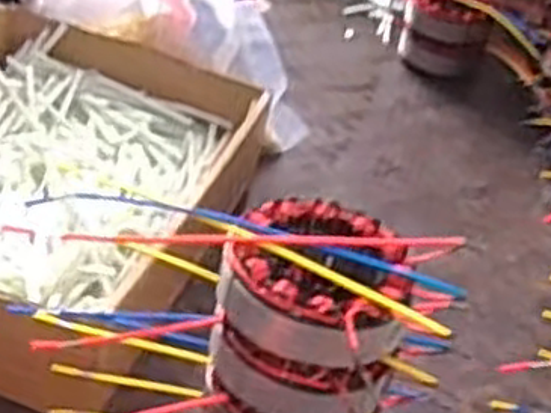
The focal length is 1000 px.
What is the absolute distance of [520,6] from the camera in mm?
1125

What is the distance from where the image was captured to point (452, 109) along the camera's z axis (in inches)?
38.64

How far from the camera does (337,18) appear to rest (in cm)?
109.5

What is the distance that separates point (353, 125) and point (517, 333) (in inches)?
10.80

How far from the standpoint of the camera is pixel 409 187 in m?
0.86

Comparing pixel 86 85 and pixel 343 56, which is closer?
pixel 86 85

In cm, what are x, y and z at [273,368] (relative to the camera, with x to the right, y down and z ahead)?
(-0.1, 7.2, 43.9)

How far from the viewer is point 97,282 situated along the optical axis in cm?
59.5

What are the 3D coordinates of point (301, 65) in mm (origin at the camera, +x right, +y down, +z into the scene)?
(25, -140, 1002)

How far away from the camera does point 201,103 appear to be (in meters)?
0.76

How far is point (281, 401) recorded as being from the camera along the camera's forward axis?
0.44 m

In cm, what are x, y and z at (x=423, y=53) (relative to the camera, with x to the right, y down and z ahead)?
(14.8, -15.4, 103.0)

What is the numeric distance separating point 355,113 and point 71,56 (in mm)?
282

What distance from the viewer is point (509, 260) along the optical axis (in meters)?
0.80

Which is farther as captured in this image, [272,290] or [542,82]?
[542,82]

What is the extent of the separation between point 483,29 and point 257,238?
633 millimetres

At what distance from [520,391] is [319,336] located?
0.931ft

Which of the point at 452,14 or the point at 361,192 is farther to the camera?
the point at 452,14

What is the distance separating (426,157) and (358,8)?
0.933 ft

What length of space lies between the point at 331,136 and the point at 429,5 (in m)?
0.20

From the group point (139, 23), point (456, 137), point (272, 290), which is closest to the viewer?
point (272, 290)

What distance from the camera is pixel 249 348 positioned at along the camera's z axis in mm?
442

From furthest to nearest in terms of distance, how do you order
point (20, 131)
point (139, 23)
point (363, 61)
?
point (363, 61)
point (139, 23)
point (20, 131)
